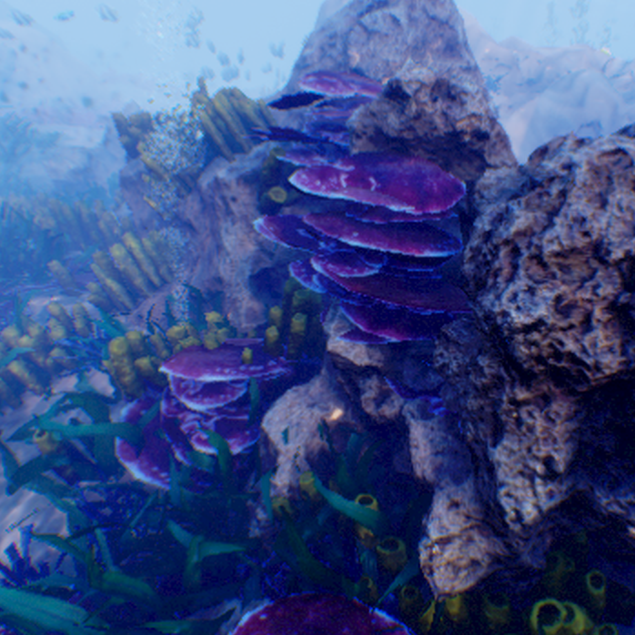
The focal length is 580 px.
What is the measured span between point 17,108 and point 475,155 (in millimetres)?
29695

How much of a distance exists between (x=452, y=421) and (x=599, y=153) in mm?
1671

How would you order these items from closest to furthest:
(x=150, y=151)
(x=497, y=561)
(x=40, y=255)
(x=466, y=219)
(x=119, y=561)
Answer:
(x=497, y=561), (x=466, y=219), (x=119, y=561), (x=150, y=151), (x=40, y=255)

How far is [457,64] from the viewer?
6798 millimetres

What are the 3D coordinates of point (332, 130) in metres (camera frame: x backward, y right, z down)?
(-4.74, 0.14, -1.52)

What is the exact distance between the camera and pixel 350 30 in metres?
6.97

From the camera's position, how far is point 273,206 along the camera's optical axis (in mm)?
5098

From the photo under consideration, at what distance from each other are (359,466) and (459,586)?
101 cm

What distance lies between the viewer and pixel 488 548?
2680mm

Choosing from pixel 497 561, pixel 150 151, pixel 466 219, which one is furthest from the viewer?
pixel 150 151

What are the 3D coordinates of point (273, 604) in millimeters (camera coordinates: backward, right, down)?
(-2790, -178, 1324)

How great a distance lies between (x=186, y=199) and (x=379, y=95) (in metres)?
3.45

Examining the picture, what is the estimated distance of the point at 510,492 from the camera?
2449mm

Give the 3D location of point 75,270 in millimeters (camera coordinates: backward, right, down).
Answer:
(-8386, -3113, -641)

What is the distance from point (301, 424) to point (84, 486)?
1.79 metres

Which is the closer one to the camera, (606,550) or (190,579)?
(606,550)

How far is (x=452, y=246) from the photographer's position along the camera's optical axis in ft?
10.6

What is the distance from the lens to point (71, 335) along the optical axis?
21.9 ft

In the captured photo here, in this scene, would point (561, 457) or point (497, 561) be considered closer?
point (561, 457)

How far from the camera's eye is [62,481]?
190 inches

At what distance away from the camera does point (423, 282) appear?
3.49 meters

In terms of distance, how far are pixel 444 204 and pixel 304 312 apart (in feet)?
5.59

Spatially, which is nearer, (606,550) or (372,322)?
(606,550)
